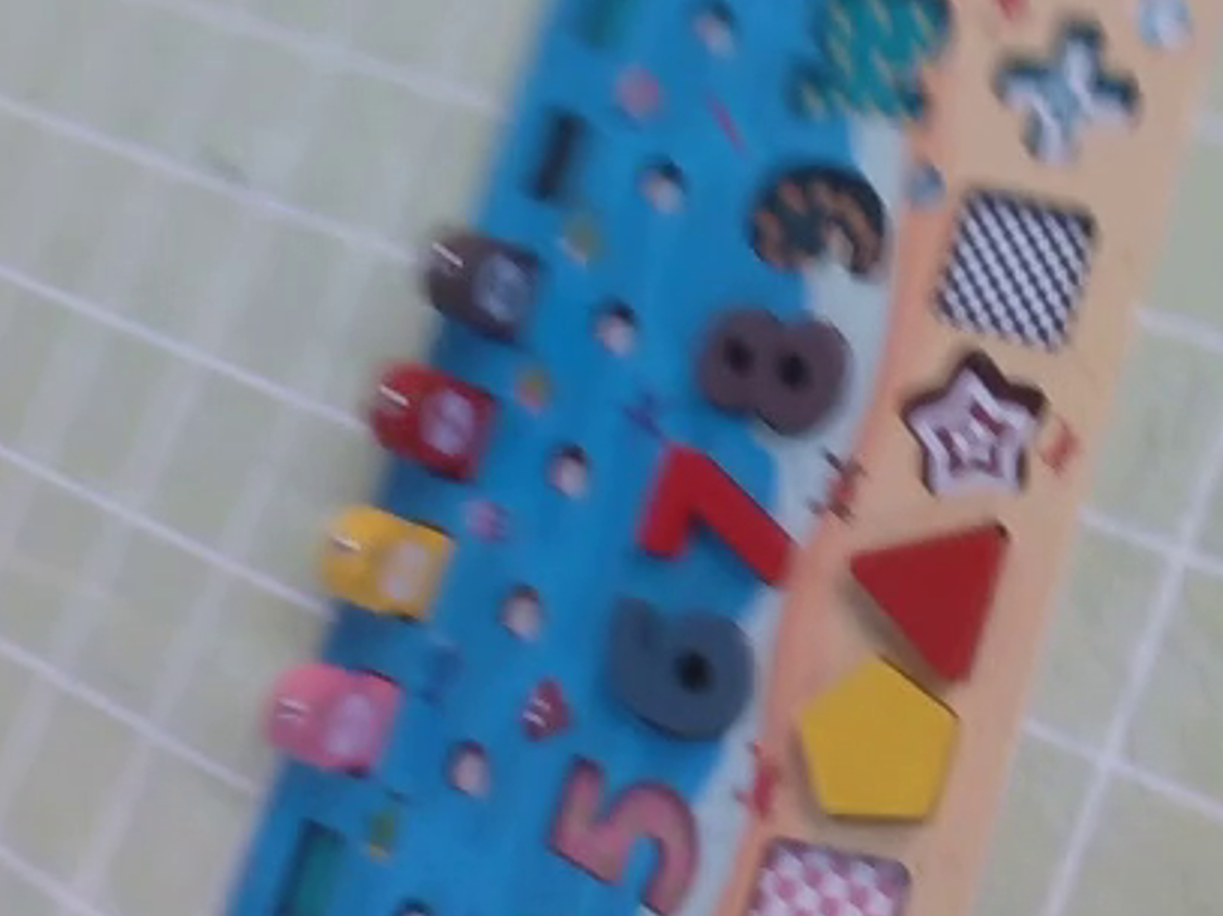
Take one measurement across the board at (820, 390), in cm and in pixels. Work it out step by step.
True span ≈ 17.5 cm
Opposite edges: (422, 277), (1087, 467)
Span in pixels = sqrt((1087 - 422)^2 + (467 - 277)^2) = 692 px
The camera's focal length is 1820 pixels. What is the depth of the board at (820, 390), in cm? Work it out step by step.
Distance from the camera = focal length * true span / span in pixels = 1820 * 17.5 / 692 = 46.0 cm
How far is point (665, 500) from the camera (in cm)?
45.1
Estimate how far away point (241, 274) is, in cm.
54.2
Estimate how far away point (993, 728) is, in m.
0.409
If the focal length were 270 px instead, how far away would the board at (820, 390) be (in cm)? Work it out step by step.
Distance from the camera = focal length * true span / span in pixels = 270 * 17.5 / 692 = 6.8 cm
